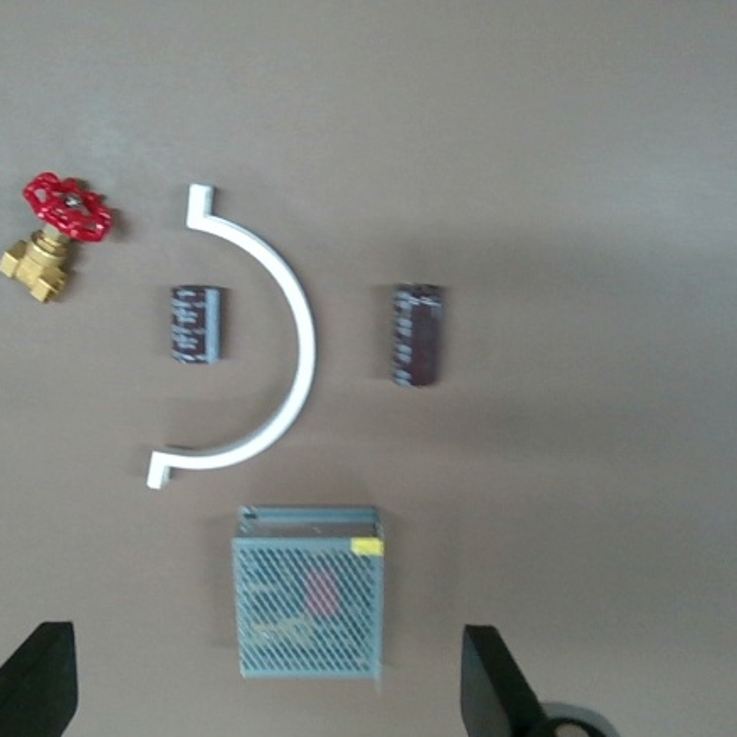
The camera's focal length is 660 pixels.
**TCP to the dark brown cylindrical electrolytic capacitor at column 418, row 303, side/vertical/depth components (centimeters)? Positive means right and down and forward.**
[7.6, -10.8, 24.6]

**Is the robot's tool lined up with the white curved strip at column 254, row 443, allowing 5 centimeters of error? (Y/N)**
Y

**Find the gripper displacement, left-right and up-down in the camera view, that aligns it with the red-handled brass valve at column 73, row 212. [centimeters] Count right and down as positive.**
[-12.6, -15.9]

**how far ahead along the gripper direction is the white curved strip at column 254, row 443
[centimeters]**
26.9

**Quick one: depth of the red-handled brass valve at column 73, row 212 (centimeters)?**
37.6

